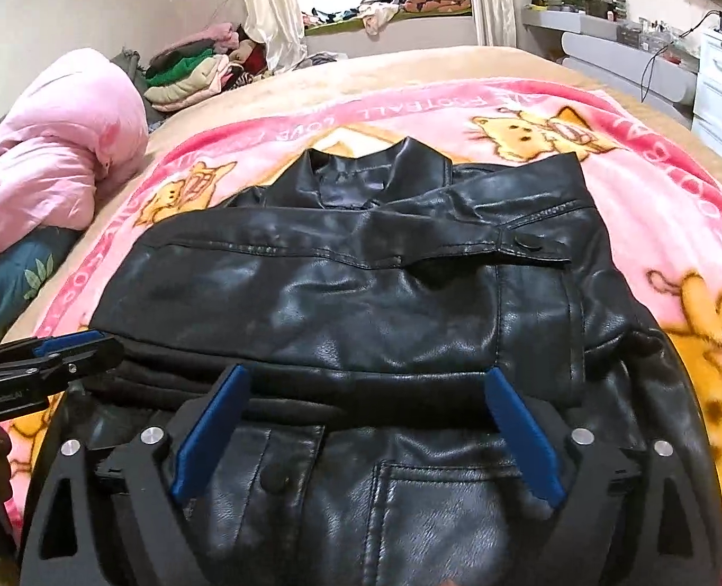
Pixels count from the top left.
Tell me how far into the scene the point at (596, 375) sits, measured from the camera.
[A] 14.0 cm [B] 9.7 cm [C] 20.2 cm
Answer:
A
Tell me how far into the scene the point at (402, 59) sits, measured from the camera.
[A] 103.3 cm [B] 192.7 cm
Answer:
A
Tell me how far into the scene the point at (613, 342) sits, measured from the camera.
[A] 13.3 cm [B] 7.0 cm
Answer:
A
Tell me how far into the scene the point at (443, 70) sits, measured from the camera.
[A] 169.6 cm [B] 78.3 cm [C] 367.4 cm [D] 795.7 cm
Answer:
B
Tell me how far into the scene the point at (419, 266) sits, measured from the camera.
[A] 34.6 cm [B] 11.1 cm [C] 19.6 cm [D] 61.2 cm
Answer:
C
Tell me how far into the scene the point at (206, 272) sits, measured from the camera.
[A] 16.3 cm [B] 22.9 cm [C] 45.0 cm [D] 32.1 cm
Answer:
B
